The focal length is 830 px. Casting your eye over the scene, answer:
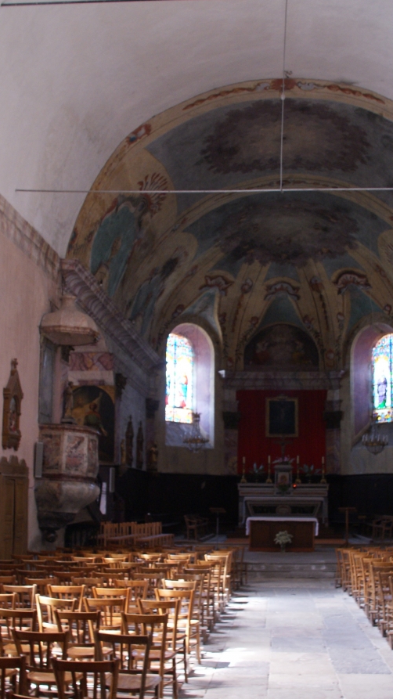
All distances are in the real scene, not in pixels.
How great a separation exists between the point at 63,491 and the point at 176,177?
10.2m

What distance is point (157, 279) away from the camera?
27.6m

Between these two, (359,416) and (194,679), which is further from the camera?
(359,416)

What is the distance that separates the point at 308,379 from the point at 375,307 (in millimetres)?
4500

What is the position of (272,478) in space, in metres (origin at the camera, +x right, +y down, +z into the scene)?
(3.01, 5.10, 32.55)

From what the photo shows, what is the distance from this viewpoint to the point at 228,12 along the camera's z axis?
56.6ft

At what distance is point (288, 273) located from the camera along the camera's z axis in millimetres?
33744

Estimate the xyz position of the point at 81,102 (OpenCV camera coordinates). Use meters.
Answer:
(-2.38, -5.15, 17.71)

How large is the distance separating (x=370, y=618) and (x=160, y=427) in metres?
20.3

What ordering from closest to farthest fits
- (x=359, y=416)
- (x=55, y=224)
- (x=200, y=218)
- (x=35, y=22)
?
1. (x=35, y=22)
2. (x=55, y=224)
3. (x=200, y=218)
4. (x=359, y=416)

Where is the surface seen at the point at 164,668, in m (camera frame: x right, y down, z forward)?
(-0.27, 2.67, 6.86)

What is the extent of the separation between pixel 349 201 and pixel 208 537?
487 inches

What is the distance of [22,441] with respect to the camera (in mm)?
16963

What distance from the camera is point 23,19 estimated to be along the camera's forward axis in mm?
14412

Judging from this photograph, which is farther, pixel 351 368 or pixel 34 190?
pixel 351 368

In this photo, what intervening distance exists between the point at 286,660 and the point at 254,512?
1804 centimetres

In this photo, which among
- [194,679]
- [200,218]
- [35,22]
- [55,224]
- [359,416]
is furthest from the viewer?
[359,416]

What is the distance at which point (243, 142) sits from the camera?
77.4ft

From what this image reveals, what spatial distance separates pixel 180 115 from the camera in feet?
68.8

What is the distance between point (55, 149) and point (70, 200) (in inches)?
67.7

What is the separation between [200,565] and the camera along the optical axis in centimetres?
1204

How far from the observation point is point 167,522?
30.4m
